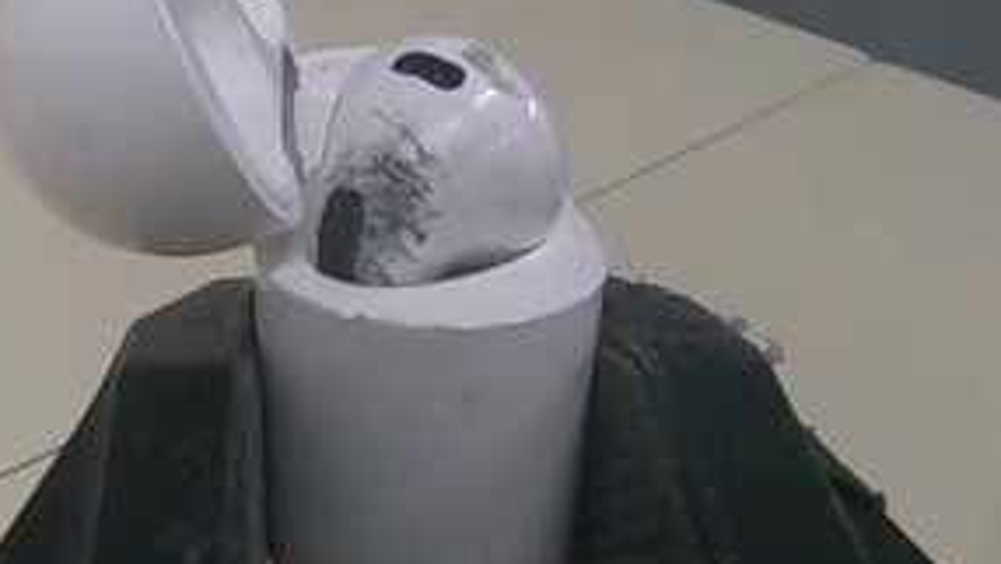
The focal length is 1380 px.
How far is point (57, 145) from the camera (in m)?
0.07
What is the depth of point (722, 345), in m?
0.08
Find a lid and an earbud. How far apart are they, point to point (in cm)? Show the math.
Lid: at (141, 85), depth ≈ 7.2 cm
Earbud: at (439, 187), depth ≈ 7.5 cm
Offset in the image plane ≈ 1.7 cm
Depth offset = 7.5 − 7.2 = 0.3 cm
Total distance = √(offset in the image plane² + depth offset²) = √(1.7² + 0.3²) = 1.7 cm
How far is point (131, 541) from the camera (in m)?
0.07
